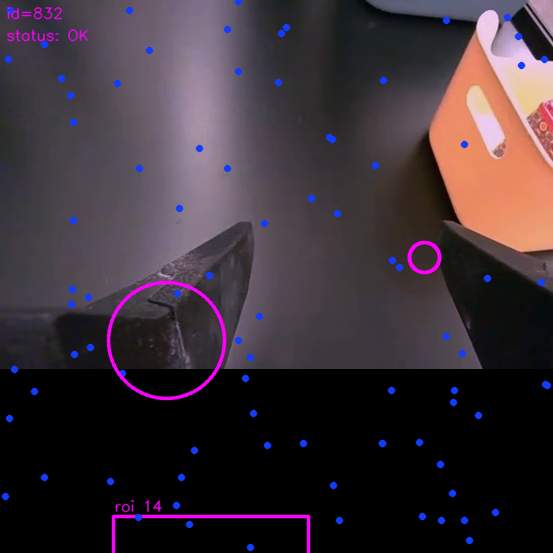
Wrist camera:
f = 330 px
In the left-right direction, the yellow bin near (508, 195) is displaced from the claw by 11.8 cm to the right.
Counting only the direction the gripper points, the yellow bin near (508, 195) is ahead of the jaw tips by 11.4 cm.
